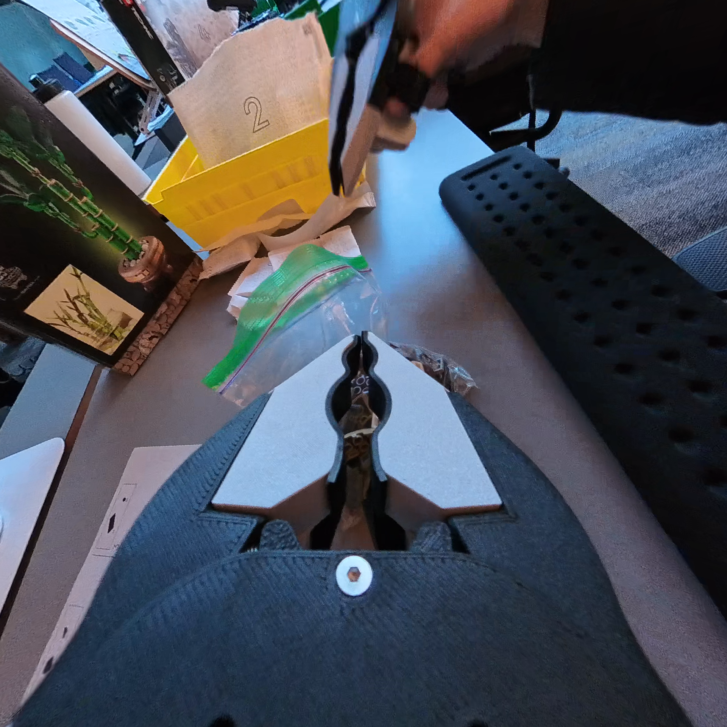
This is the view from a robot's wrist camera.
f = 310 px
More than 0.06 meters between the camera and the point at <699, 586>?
yes
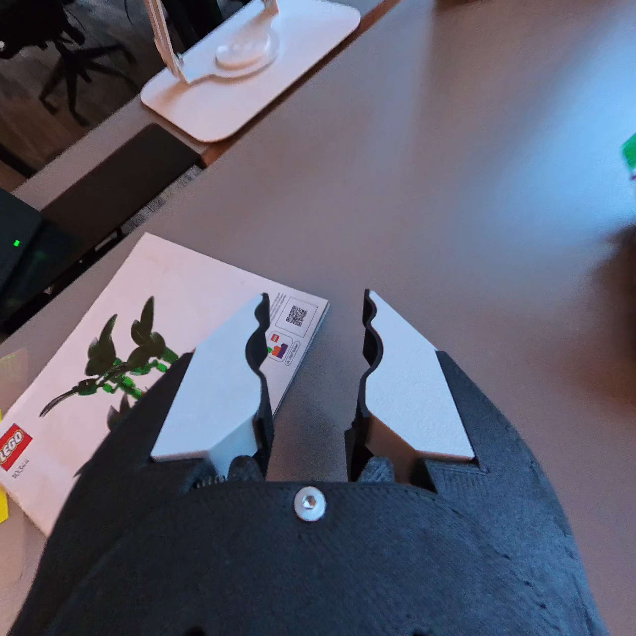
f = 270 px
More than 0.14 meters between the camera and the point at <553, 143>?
yes
